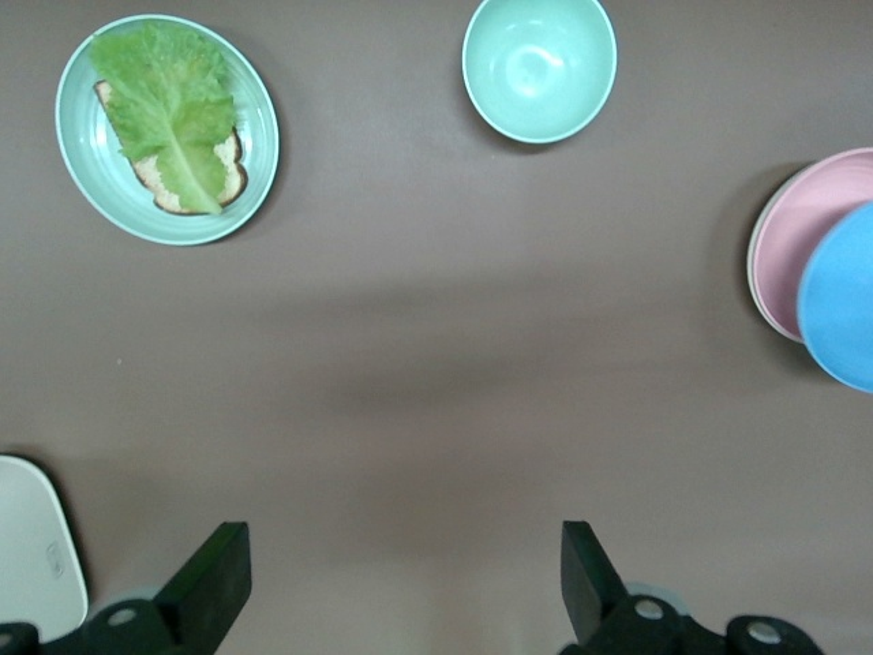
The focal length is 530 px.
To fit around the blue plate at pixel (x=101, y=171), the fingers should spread 20 cm.
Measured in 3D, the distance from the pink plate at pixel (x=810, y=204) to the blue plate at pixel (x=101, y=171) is 70 cm.
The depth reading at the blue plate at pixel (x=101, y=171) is 50 cm.
